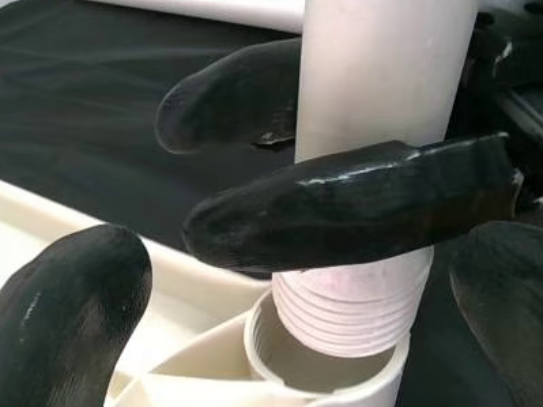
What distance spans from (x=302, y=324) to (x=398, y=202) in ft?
0.250

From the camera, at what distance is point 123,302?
0.287 feet

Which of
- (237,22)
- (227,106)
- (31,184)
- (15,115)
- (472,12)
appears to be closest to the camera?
(472,12)

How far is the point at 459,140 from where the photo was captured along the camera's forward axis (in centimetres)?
11.9

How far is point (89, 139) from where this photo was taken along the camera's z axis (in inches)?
13.86

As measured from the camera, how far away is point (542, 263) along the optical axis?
0.261 ft

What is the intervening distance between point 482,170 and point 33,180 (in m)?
0.268

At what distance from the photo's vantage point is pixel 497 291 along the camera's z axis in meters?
0.087

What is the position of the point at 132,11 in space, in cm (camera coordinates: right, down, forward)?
(-13.7, -18.8, 54.2)

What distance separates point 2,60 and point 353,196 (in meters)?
0.463

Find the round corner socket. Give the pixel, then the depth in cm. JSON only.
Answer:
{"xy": [340, 384], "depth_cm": 18.3}

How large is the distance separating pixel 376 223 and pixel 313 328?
7.2 centimetres

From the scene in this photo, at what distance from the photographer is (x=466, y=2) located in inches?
4.62

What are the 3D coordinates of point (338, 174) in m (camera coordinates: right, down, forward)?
(0.013, -0.006, 0.113)

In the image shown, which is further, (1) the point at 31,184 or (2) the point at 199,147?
(1) the point at 31,184

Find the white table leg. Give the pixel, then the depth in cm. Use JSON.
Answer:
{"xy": [351, 302], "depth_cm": 16.7}

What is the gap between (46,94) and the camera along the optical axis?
416 millimetres

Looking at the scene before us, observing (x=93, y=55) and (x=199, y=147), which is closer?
(x=199, y=147)

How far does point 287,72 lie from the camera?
0.530 ft
